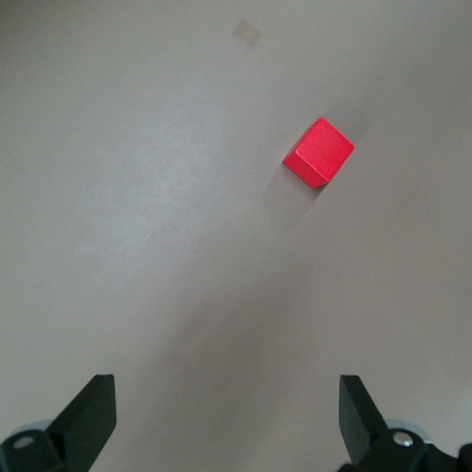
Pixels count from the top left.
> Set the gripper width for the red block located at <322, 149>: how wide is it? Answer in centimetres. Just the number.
6.1
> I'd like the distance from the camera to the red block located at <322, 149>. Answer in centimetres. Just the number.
38.7
